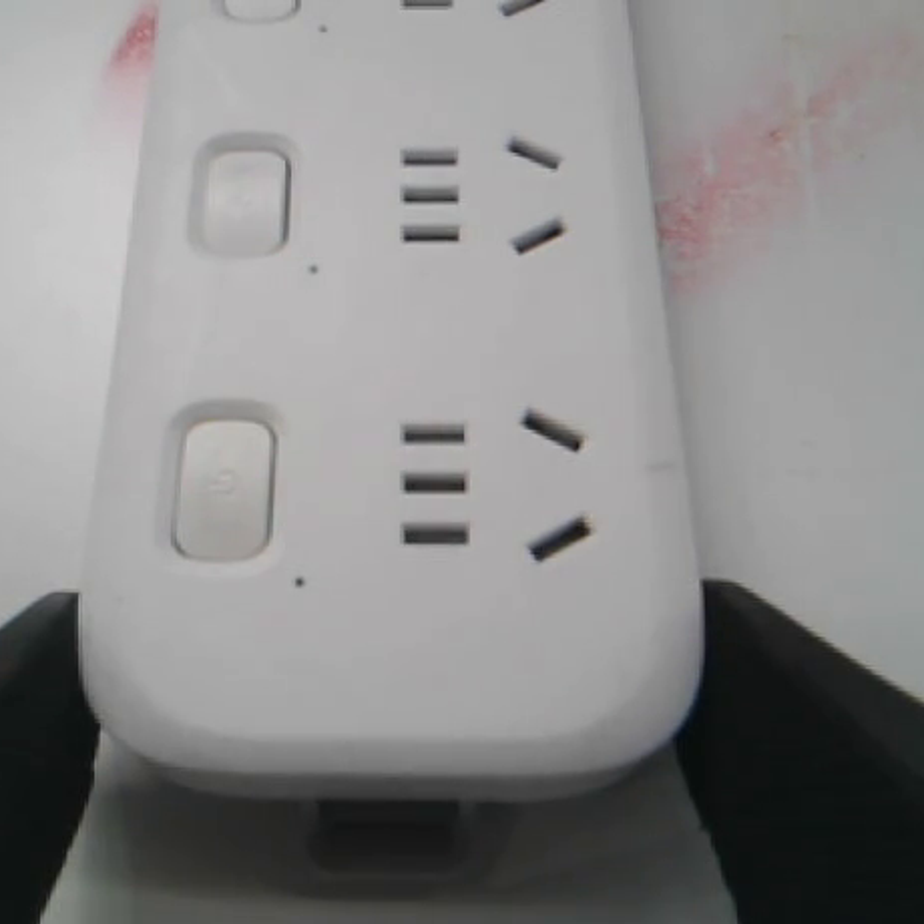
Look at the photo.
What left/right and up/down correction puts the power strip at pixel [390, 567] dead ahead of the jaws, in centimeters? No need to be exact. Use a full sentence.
To point right at the power strip at pixel [390, 567], I need to shift 0 cm left and 2 cm up.
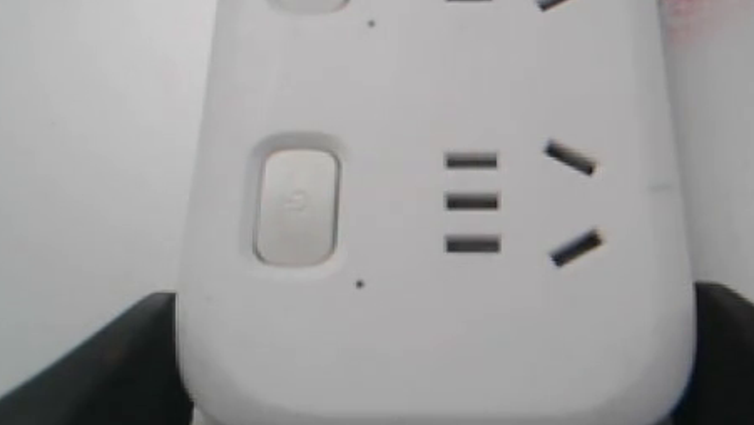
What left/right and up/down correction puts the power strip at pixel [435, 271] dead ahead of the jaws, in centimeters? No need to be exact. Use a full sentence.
To point right at the power strip at pixel [435, 271], I need to shift 0 cm left and 2 cm up.
